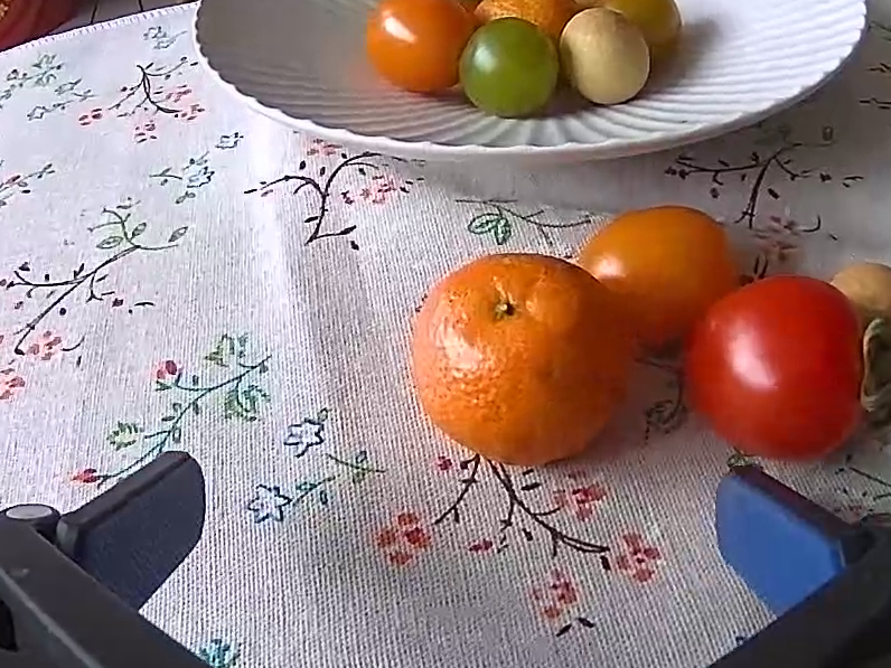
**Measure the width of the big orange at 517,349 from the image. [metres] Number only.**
0.041

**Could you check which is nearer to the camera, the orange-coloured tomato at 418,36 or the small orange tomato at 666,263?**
small orange tomato

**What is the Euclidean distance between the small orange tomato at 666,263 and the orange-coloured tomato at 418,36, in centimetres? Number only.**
10.4

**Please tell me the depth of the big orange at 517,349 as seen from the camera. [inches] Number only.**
5.7

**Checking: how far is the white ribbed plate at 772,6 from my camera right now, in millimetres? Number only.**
242

